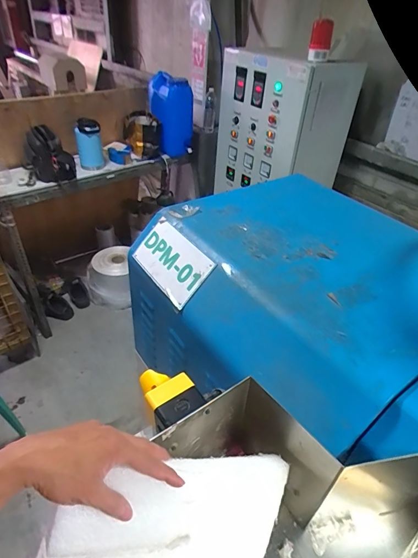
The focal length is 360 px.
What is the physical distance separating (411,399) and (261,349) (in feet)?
0.78

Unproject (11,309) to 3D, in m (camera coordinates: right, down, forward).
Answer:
(-0.976, 0.151, 1.755)

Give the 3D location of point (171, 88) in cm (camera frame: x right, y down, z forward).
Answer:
(-21.8, -110.5, 206.1)

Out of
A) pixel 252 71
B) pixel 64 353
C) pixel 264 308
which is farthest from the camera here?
pixel 64 353

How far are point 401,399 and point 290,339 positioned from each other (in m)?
0.18

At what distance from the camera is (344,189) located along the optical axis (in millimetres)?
2109

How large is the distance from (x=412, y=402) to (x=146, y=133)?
6.774 ft

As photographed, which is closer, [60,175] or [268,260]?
[268,260]

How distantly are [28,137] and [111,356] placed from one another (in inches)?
48.74

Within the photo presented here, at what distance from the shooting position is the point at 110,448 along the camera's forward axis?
1.303ft

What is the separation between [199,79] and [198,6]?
465 millimetres

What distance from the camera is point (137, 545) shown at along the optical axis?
425mm

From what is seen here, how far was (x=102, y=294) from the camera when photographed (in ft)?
7.64

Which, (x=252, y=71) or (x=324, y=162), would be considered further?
(x=324, y=162)

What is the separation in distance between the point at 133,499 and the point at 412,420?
1.280ft

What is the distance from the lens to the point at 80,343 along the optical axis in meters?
2.04

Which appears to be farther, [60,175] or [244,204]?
[60,175]

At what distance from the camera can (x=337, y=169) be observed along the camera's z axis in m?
2.07

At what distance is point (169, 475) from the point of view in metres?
0.42

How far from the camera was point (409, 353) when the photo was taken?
1.881 ft

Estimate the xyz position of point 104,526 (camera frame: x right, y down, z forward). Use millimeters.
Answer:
(-119, 283, 405)

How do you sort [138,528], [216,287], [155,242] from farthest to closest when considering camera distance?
[155,242], [216,287], [138,528]

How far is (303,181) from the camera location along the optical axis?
1138 mm
